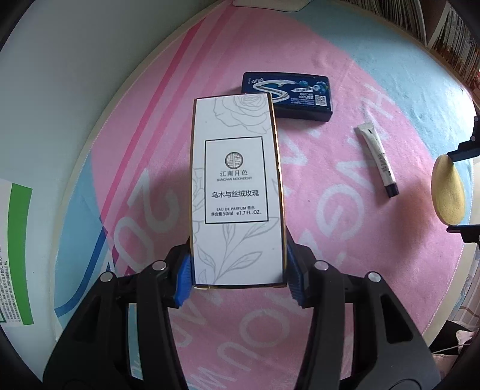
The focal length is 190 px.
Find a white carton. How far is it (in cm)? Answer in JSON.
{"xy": [237, 235], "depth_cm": 8.4}
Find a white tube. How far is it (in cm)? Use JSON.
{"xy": [367, 129], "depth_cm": 14.6}
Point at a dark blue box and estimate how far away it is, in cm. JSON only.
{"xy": [299, 96], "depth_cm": 14.3}
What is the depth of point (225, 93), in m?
0.187
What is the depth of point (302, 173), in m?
0.153
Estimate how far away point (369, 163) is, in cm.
14.1
